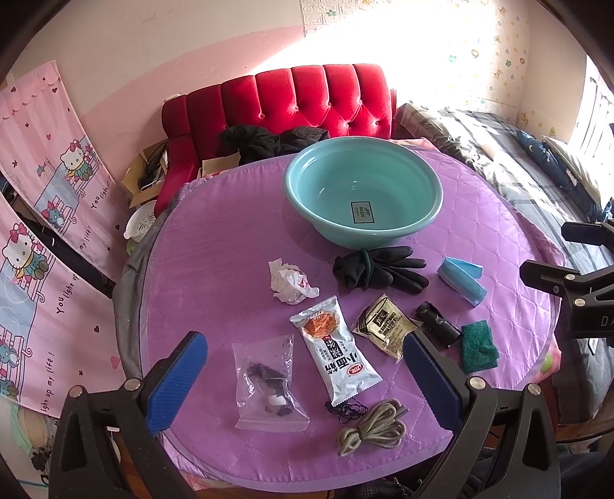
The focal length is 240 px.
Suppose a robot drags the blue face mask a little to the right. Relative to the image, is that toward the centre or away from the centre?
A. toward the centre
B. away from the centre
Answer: B
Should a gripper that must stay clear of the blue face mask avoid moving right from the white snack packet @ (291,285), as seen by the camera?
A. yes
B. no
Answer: A
